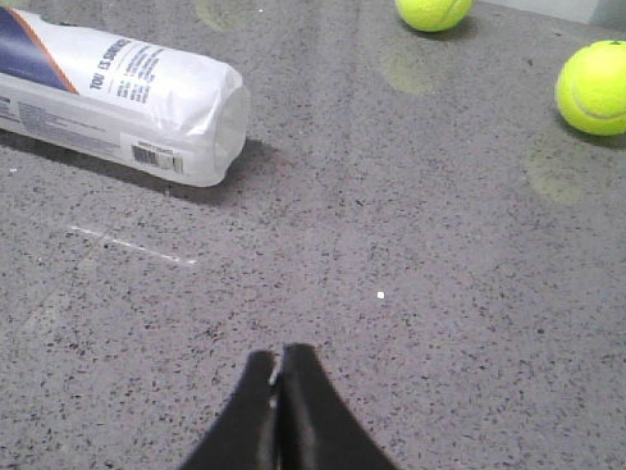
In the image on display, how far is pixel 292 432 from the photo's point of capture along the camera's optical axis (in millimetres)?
89

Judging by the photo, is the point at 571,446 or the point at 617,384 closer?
the point at 571,446

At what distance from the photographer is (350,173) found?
0.41 meters

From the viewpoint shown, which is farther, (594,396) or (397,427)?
(594,396)

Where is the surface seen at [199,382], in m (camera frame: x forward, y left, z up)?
(0.284, 0.052, -0.066)

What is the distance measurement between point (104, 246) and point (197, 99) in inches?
3.72

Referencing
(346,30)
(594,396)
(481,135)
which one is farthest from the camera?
(346,30)

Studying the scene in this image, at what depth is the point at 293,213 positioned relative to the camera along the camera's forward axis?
0.38 m

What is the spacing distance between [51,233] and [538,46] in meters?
0.45

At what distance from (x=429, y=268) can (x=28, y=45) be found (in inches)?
10.12

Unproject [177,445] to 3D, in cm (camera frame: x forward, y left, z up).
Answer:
(26.2, 5.6, -8.7)

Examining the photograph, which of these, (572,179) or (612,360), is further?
(572,179)

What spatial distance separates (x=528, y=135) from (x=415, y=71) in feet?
0.35

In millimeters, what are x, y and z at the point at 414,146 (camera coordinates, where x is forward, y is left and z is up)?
(441, -70, 61)

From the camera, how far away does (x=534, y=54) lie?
1.850 feet

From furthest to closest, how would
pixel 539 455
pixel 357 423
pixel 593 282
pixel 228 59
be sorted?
1. pixel 228 59
2. pixel 593 282
3. pixel 539 455
4. pixel 357 423

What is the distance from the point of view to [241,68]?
1.615 feet

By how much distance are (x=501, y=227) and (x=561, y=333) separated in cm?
8.0

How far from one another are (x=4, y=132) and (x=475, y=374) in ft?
1.05

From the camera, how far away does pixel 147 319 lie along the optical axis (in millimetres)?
306

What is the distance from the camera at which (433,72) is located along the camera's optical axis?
52.1 cm

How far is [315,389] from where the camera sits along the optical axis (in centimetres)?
9.6

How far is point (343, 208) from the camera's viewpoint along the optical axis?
38.4cm
